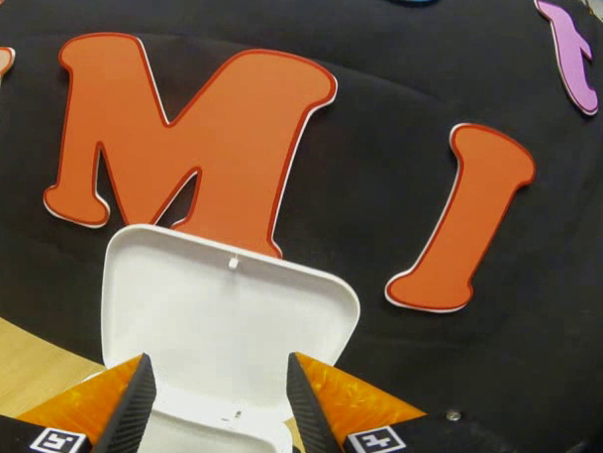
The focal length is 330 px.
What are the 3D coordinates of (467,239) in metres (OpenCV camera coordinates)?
(0.223, 0.019, 0.378)

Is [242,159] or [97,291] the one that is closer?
[242,159]

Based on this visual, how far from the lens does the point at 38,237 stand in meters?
0.359

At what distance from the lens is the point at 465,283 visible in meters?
0.402

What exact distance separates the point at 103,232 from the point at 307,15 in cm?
39.6

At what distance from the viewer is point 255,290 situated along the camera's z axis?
0.624 feet

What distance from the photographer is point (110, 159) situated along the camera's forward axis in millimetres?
315

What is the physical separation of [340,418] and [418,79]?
1.185 feet

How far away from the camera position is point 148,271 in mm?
189

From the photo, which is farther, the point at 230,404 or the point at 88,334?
the point at 88,334

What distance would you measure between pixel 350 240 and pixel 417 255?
0.309ft

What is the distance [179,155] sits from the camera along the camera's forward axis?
0.320 meters

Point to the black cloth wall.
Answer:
(572,274)

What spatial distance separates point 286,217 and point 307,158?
0.078 m

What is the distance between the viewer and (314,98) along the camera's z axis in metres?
0.311

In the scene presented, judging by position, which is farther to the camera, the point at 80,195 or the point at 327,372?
the point at 80,195

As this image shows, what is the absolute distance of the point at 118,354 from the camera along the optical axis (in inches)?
8.25

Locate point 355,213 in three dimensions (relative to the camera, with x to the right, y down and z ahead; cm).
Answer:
(6.3, -1.6, 36.1)
